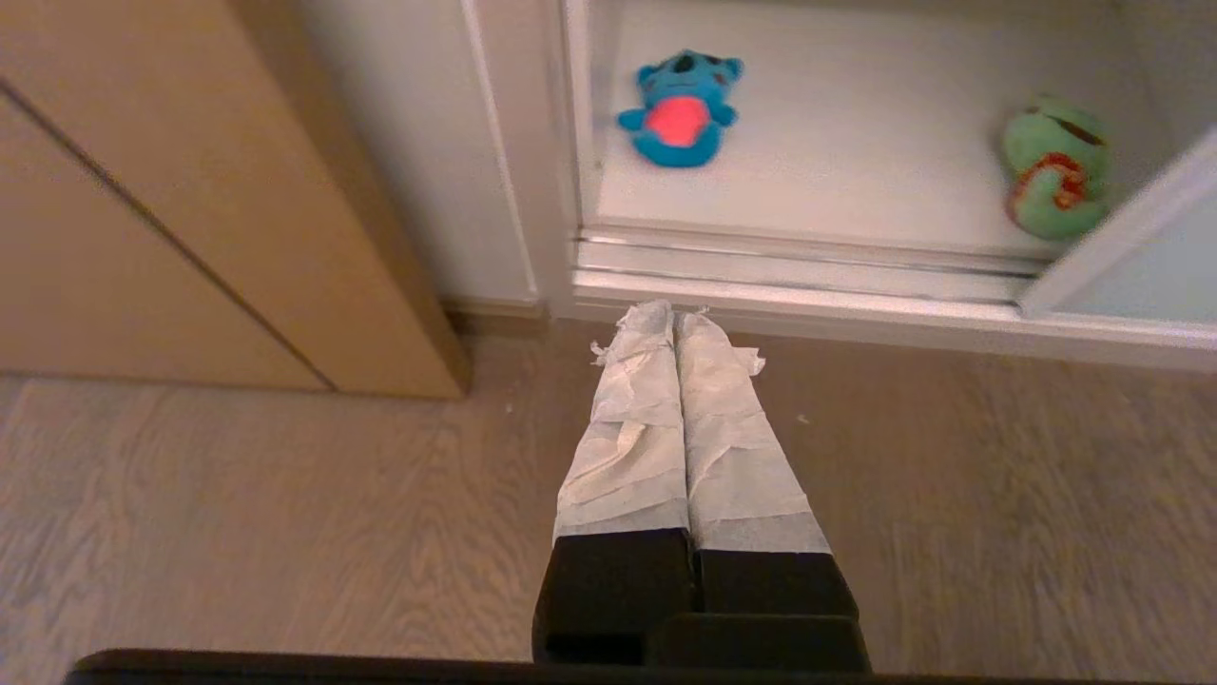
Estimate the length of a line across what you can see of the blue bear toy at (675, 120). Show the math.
Real size ≈ 15.2 cm
Edges: (667, 165), (689, 50)
Size in the image = sqrt((689 - 667)^2 + (165 - 50)^2) = 117 px
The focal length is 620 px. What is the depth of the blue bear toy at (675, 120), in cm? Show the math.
Distance = focal length * real size / size in the image = 620 * 15.2 / 117 = 80.5 cm
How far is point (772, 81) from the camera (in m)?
0.86
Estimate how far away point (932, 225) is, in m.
0.76
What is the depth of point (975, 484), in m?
0.70
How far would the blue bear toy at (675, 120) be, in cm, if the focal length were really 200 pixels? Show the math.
Distance = focal length * real size / size in the image = 200 * 15.2 / 117 = 26.0 cm
